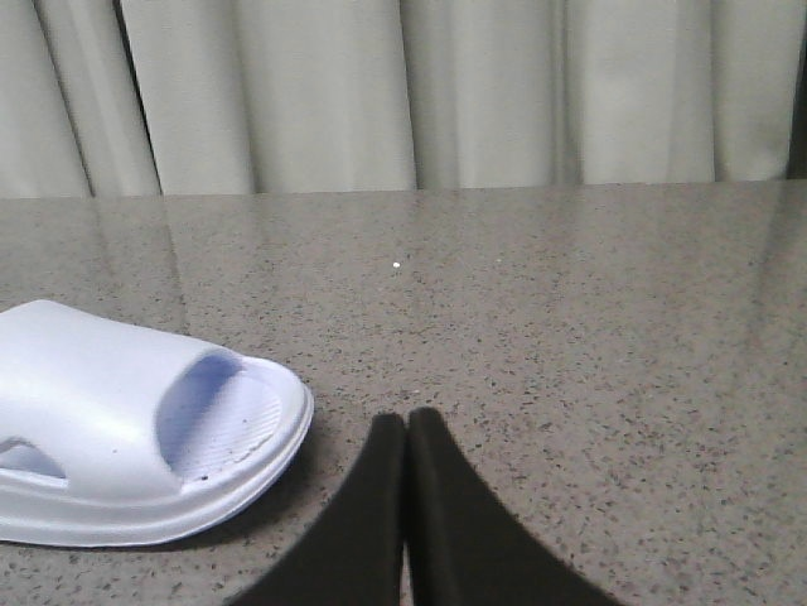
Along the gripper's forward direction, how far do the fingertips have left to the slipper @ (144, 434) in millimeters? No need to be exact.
79
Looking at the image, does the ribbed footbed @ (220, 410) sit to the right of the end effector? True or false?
false
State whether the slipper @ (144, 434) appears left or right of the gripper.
left
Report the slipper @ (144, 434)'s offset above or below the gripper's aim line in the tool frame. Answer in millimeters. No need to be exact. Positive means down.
46
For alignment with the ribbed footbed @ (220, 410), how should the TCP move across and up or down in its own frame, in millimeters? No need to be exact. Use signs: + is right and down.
-76, 65
